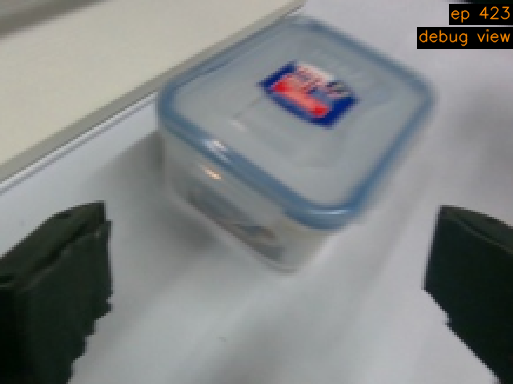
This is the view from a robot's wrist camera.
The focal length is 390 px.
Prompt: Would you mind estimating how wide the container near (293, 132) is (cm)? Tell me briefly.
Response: Maybe 8.9 centimeters.

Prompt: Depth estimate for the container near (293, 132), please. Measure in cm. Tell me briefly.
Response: That's 14.9 centimeters.

